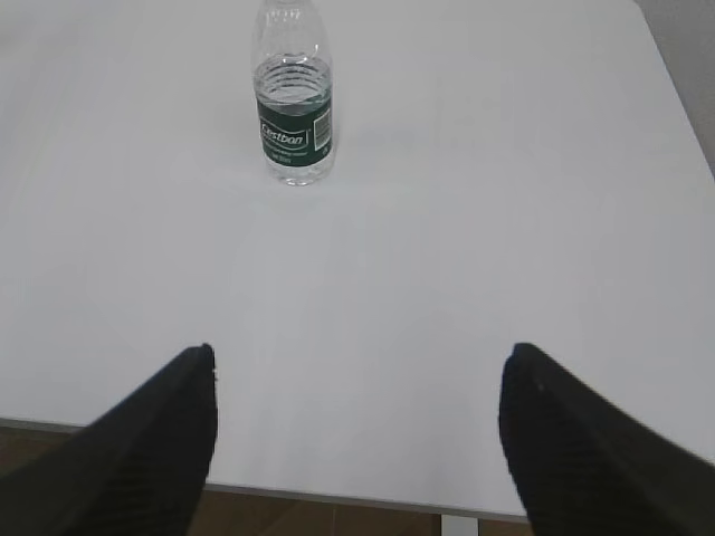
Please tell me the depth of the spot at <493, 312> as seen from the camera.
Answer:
about 0.395 m
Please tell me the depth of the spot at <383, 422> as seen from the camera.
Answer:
about 0.344 m
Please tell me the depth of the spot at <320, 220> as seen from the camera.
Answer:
about 0.443 m
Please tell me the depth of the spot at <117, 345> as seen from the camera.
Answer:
about 0.371 m
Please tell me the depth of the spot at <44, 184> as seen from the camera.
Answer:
about 0.455 m
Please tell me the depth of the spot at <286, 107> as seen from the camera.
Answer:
about 0.397 m
